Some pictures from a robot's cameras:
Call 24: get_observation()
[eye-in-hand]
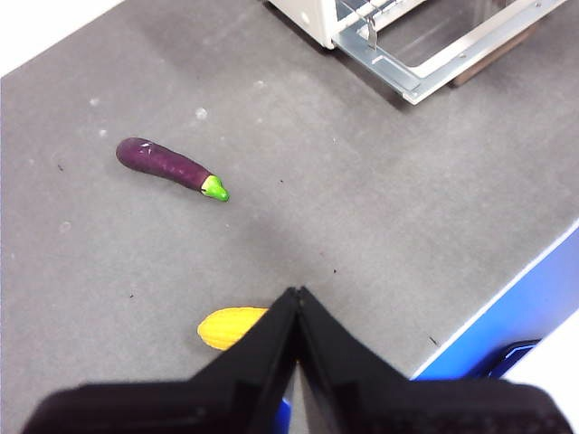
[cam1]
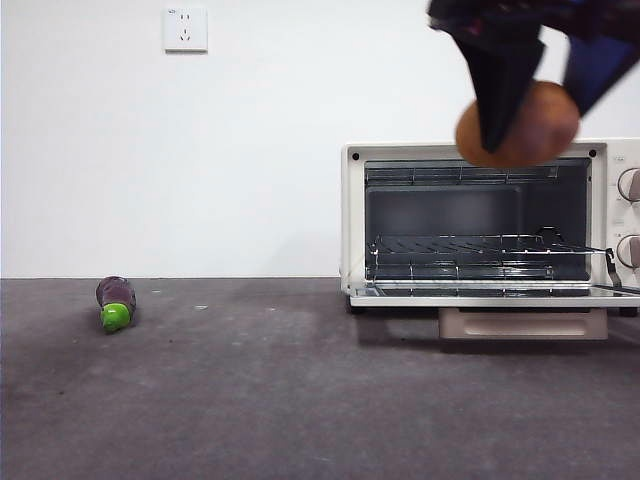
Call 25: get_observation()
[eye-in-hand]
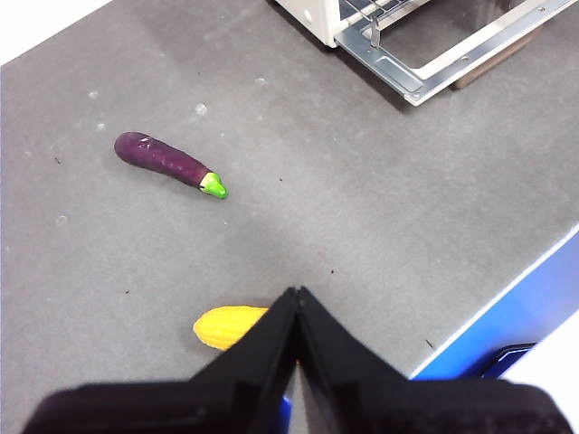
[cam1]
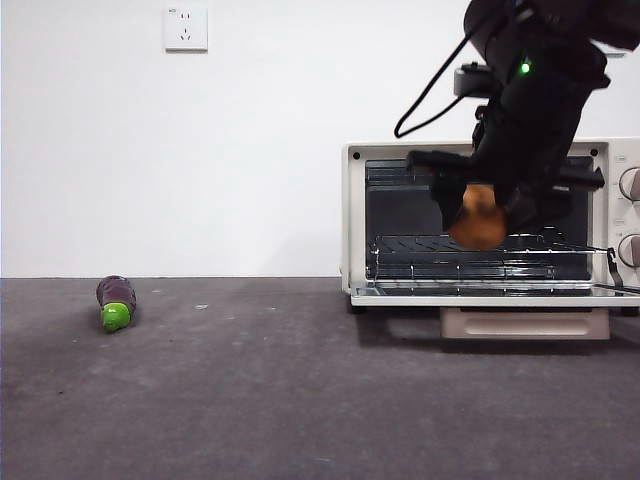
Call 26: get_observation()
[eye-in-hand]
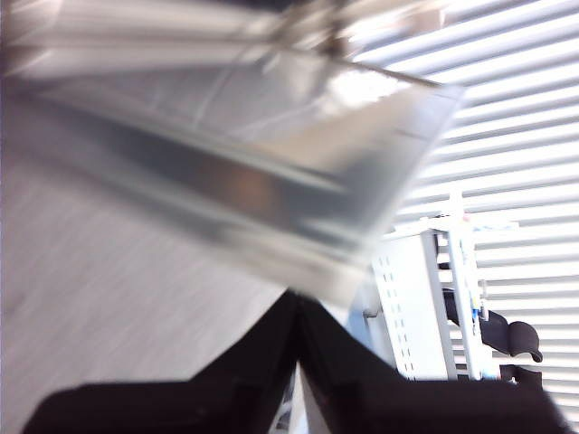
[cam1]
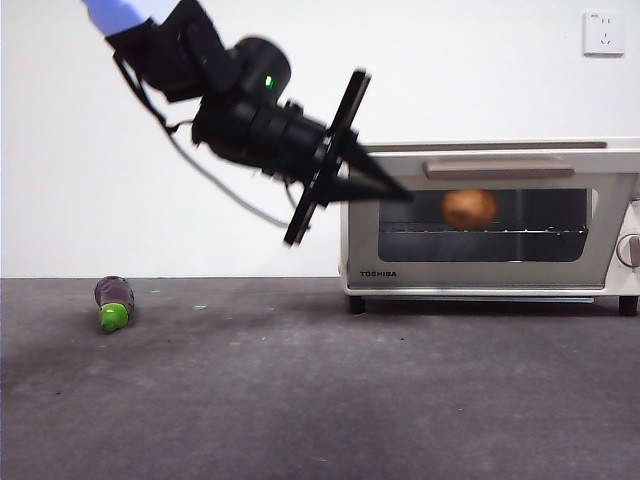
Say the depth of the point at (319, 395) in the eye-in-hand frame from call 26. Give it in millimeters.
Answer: 85 mm.
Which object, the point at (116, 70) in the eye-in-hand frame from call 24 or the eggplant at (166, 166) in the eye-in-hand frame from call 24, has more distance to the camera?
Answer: The point at (116, 70) in the eye-in-hand frame from call 24.
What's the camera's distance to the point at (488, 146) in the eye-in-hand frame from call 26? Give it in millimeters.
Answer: 1496 mm.
